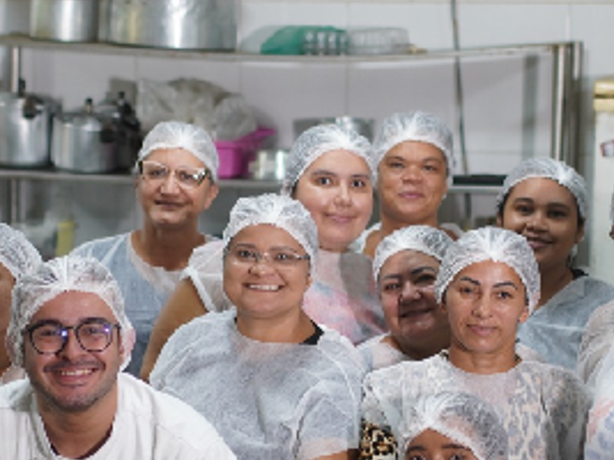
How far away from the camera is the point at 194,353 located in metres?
3.54

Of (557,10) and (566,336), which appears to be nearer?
(566,336)

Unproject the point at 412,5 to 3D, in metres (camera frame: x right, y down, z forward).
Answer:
(0.43, -0.92, 6.23)

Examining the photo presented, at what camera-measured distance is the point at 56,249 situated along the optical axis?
6478 mm

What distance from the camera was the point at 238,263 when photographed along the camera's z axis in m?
3.52

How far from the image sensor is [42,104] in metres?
6.26

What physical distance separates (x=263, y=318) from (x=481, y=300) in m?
0.53

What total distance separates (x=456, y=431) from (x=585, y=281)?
1.20m

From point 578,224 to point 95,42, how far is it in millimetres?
2728

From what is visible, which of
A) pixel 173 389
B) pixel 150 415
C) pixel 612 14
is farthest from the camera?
pixel 612 14

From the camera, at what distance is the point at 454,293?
11.0 feet

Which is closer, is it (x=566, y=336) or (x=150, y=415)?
(x=150, y=415)

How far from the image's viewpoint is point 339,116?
633cm

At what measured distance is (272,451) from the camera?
11.0ft

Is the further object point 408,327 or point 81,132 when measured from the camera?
point 81,132

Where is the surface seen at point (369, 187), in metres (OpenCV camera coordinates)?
(0.18, -0.12, 4.32)

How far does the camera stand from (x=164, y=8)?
6041 millimetres

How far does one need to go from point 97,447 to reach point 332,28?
3.39 metres

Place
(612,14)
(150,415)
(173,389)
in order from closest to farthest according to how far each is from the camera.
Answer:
1. (150,415)
2. (173,389)
3. (612,14)

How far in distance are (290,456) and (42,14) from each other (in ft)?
11.1

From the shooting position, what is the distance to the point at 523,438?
3.25 metres

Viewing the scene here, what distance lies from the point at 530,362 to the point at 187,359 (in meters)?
0.80

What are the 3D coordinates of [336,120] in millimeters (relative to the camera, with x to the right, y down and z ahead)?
(115, -417, 5803)
